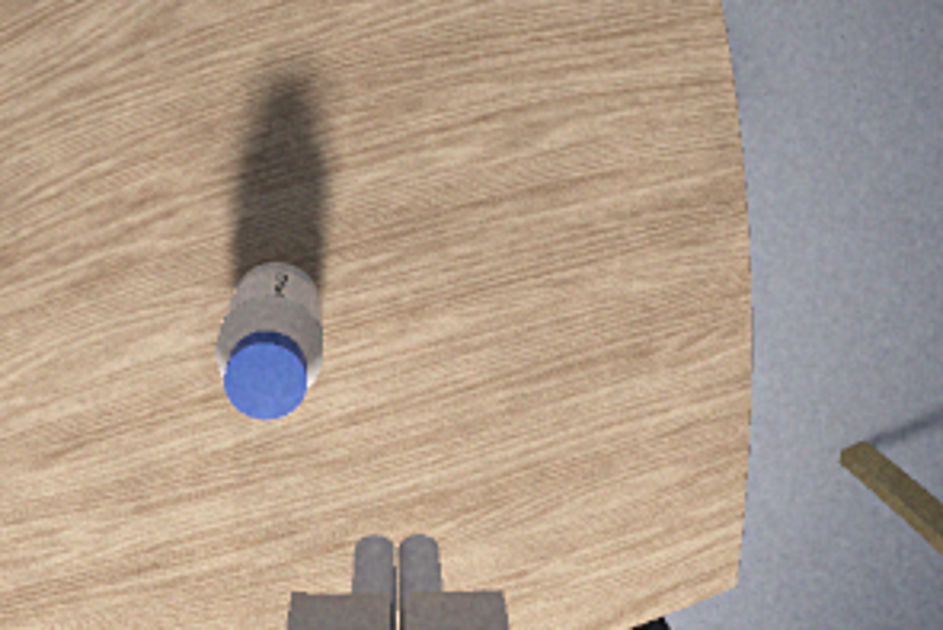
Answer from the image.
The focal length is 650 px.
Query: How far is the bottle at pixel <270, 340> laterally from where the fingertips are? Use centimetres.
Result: left: 4.4 cm
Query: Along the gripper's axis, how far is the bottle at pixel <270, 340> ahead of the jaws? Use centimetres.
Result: 9.1 cm
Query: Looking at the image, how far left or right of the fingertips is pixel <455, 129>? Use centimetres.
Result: right: 2.8 cm
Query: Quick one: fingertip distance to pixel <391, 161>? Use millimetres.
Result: 197 mm
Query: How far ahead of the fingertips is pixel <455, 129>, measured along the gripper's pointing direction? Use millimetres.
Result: 186 mm
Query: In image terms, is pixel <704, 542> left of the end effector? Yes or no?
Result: no
